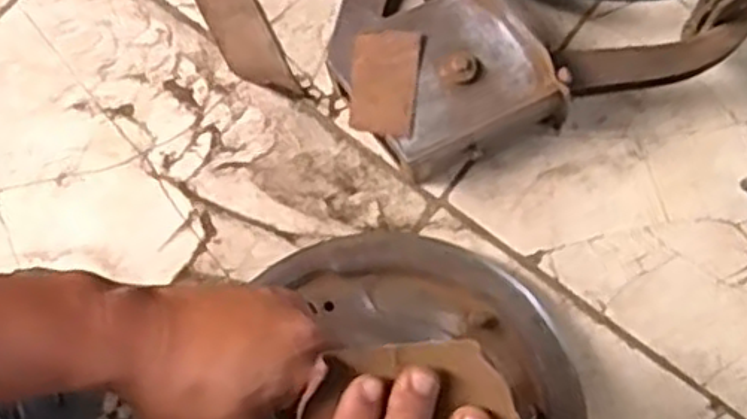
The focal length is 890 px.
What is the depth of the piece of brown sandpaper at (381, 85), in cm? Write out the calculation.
Edges: (391, 29), (378, 139)
True size ≈ 9.0 cm
Size in pixels = sqrt((391 - 378)^2 + (139 - 29)^2) = 111 px
Distance = focal length * true size / size in pixels = 890 * 9.0 / 111 = 72.2 cm
